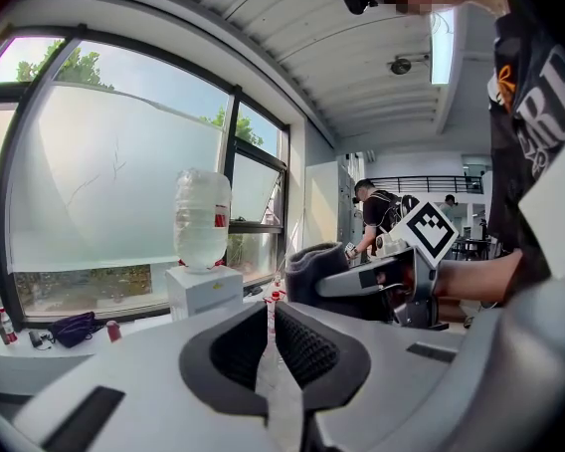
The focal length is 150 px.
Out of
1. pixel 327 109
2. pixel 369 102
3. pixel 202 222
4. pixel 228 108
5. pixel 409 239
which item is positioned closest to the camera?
pixel 409 239

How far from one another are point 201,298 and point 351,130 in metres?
3.201

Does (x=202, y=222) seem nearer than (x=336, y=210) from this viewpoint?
Yes

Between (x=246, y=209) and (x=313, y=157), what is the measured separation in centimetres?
125.2

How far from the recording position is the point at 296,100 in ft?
5.317

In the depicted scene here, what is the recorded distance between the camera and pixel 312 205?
5.798ft

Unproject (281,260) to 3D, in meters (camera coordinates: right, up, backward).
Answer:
(-0.017, -0.458, -1.973)

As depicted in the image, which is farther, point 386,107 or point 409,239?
point 386,107

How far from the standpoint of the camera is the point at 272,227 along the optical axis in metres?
1.841

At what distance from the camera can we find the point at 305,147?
1.862 m

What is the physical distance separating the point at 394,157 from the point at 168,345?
6.804 meters

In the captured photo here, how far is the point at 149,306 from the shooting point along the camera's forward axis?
32.31 inches

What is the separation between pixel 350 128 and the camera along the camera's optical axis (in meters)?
2.350

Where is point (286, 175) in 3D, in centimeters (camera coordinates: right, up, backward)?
(6.5, 68.0, -198.1)

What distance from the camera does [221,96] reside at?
122.4cm

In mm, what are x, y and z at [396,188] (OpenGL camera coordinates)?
(4328, 1414, -4948)

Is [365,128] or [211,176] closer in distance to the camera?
[211,176]

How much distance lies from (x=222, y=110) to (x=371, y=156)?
569.8 cm

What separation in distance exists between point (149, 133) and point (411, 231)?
1468 mm

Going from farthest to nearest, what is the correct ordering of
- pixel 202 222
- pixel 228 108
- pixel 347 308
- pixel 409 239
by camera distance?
pixel 228 108 > pixel 202 222 > pixel 347 308 > pixel 409 239

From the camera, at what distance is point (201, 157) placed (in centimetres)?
115.4

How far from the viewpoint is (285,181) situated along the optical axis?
6.498ft

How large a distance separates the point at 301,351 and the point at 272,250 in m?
2.012
